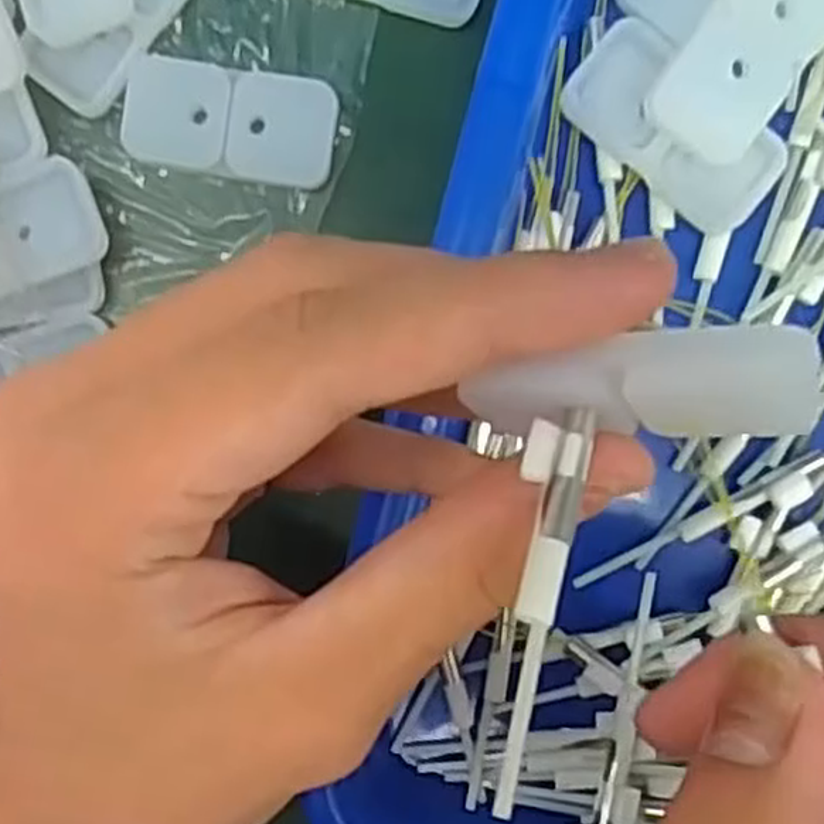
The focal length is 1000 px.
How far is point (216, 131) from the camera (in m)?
0.220
